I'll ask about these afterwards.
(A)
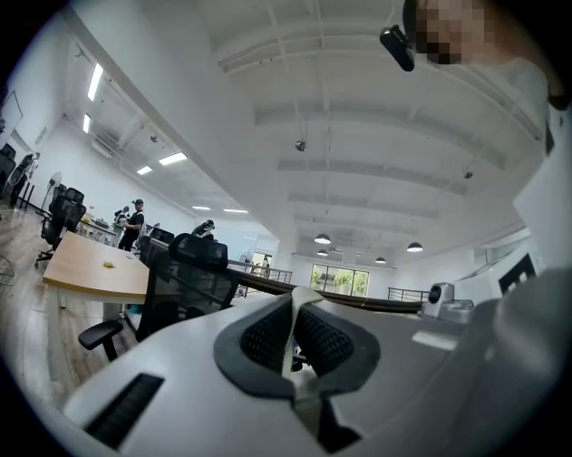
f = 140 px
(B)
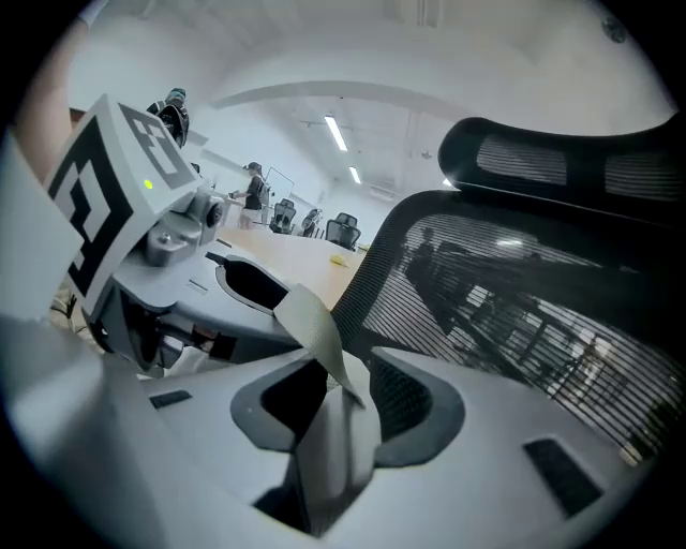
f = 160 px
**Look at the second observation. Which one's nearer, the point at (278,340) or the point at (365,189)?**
It's the point at (278,340).

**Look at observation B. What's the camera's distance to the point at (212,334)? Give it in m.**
The point at (212,334) sits about 0.06 metres away.

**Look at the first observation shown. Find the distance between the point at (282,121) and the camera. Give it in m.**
2.25 metres.

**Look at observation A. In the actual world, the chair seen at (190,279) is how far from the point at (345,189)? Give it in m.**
Estimated: 4.27 metres.

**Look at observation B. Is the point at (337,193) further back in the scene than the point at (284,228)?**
yep

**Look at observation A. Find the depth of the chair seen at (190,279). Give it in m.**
0.66 metres or so.

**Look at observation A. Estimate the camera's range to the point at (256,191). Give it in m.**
Looks like 3.07 metres.

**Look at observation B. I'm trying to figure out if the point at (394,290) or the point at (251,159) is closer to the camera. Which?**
That would be the point at (394,290).

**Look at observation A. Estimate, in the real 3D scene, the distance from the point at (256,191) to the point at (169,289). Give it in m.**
Roughly 2.75 metres.

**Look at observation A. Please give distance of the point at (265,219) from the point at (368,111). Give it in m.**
It's about 3.42 metres.

